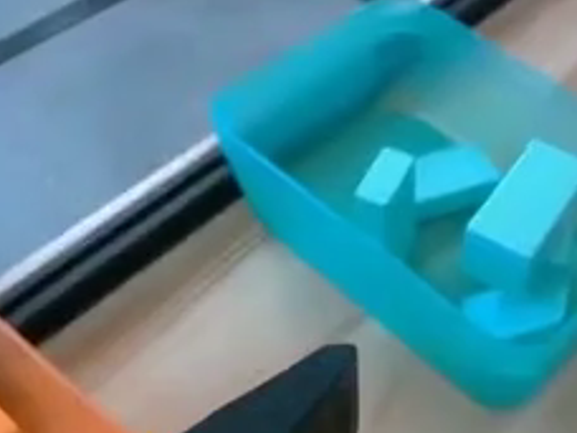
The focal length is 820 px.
Is the spot at pixel 416,125 more in the foreground than the spot at pixel 145,140? Reply YES or NO. YES.
From this vantage point, how far off is the spot at pixel 39,431 in millimeters? Around 351 millimeters.
What is the true 3D distance from the spot at pixel 39,431 to the spot at pixel 145,140 in millimeters? Around 1334 millimeters.
